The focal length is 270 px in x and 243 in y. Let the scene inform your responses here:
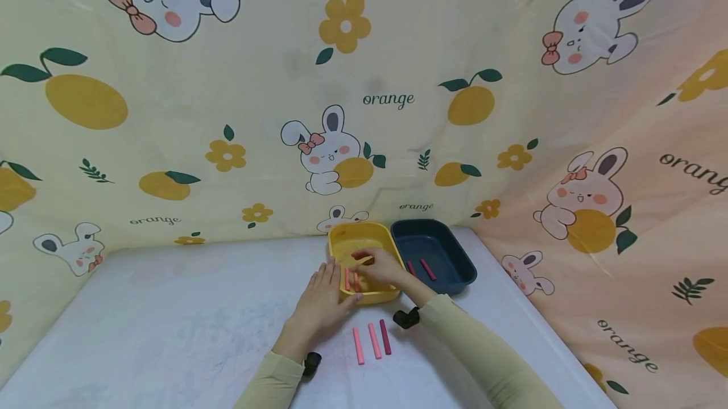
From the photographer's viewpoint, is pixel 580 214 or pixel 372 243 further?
pixel 372 243

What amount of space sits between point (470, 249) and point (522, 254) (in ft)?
0.475

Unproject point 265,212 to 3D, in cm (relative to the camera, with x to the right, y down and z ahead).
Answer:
(-22.3, 2.2, 65.7)

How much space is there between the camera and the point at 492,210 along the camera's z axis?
0.754m

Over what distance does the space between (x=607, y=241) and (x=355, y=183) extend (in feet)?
1.576

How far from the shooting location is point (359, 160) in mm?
567

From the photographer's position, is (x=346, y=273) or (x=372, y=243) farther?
(x=372, y=243)

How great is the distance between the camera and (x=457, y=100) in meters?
0.503

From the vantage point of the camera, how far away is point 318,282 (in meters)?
0.551

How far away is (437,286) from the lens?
0.652 m

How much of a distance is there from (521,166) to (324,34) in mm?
516

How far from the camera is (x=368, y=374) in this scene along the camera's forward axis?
484 millimetres

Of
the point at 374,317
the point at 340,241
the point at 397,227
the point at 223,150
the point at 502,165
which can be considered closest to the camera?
the point at 223,150

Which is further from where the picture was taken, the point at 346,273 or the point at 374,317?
the point at 346,273

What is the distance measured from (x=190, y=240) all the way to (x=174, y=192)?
214mm

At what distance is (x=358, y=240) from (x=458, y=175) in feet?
1.048

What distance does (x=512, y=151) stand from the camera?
1.989ft

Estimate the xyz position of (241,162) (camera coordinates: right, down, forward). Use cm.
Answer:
(-22.4, -8.9, 52.6)

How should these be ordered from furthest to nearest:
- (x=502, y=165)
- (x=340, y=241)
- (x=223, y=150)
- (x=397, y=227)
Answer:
(x=397, y=227) → (x=340, y=241) → (x=502, y=165) → (x=223, y=150)

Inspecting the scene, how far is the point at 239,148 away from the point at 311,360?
44.1 cm

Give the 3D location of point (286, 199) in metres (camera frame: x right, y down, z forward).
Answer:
(-0.166, -0.012, 0.632)

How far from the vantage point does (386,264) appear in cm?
54.4

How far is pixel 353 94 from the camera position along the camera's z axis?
1.498 ft
